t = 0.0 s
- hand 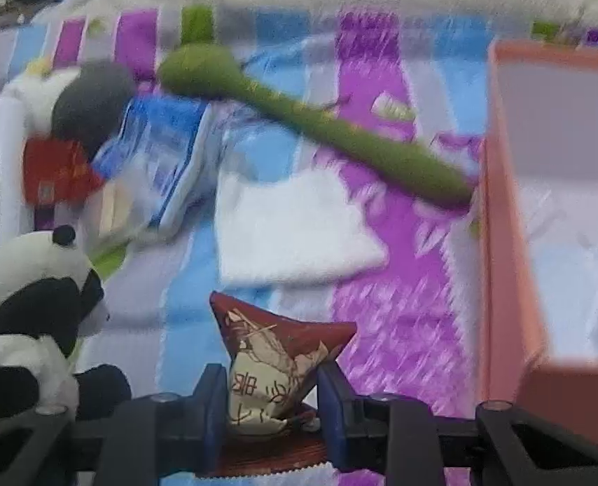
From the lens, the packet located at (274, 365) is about 15.3 centimeters away.
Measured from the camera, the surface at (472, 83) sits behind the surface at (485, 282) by 25.7 centimeters.
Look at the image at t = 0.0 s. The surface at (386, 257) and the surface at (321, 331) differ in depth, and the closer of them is the surface at (321, 331).
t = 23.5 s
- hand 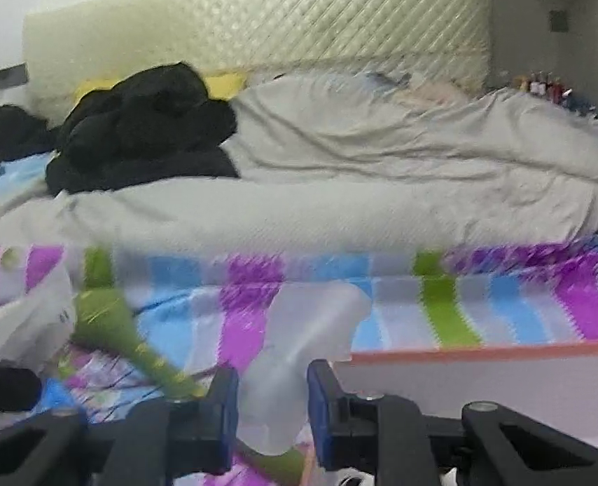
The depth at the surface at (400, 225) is 73.2 centimeters.
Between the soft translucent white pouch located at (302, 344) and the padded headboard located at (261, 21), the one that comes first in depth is the soft translucent white pouch.
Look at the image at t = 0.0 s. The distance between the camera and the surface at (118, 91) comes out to 49.2 centimeters.
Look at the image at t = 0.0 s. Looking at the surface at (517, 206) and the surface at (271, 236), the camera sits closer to the surface at (517, 206).
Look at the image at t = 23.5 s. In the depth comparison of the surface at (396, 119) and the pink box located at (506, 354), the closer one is the pink box located at (506, 354).
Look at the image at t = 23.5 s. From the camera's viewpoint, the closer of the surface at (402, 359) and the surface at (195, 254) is the surface at (402, 359).
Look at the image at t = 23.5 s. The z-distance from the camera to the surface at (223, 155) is 107.3 centimeters.
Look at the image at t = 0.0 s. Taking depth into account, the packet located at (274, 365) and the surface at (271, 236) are 22.6 centimeters apart.
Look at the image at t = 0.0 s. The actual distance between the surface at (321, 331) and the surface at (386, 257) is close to 20.7 centimeters.
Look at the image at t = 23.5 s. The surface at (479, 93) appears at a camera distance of 189.3 centimeters.
